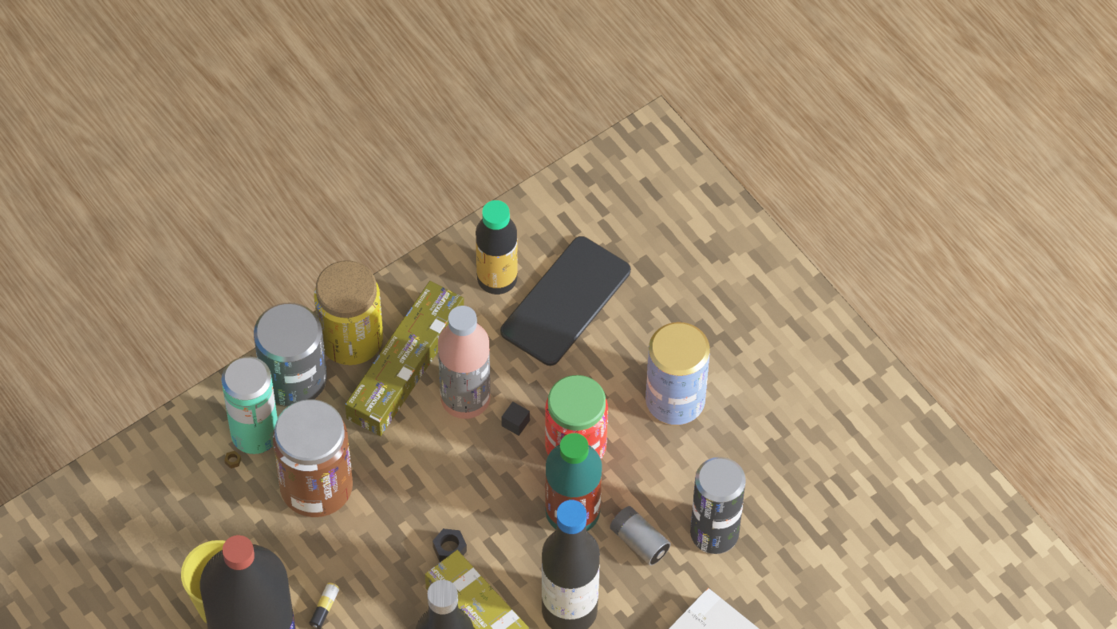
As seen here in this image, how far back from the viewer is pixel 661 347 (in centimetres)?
357.3

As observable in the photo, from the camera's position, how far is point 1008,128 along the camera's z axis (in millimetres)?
4951

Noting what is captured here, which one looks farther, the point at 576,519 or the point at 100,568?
the point at 100,568

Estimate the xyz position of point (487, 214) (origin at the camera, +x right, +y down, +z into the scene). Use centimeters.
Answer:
(-7.8, -11.0, 363.3)

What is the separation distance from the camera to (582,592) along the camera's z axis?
11.325 ft

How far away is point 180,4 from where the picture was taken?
5054 millimetres

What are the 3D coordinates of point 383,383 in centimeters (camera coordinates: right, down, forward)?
(-19.3, 7.6, 364.7)

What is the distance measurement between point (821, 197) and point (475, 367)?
142.0 cm

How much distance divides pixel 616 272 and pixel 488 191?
1159mm

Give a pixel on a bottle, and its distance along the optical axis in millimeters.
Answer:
(463, 365), 3560 millimeters

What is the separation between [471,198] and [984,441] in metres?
0.834

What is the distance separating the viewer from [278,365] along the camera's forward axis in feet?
11.772

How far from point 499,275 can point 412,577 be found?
366 mm

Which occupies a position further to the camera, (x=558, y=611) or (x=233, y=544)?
(x=558, y=611)

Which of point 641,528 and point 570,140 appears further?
point 570,140

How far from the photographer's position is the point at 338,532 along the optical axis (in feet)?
11.800

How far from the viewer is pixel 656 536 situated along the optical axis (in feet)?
11.683

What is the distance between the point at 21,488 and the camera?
15.232 ft
